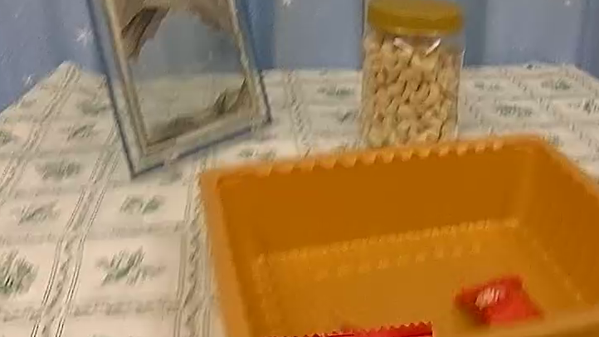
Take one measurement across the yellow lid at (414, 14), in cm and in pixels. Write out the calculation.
True size ≈ 8.9 cm
Edge pixels: (366, 13), (463, 16)
Apparent size = √((463 - 366)² + (16 - 13)²) = 97 px
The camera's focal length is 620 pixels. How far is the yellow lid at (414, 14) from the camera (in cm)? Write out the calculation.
Depth = focal length · true size / apparent size = 620 · 8.9 / 97 = 56.9 cm
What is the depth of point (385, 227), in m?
0.464
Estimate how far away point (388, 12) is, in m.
0.536
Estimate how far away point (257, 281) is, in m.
0.415
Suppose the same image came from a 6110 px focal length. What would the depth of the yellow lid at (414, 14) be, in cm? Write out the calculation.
Depth = focal length · true size / apparent size = 6110 · 8.9 / 97 = 560.6 cm
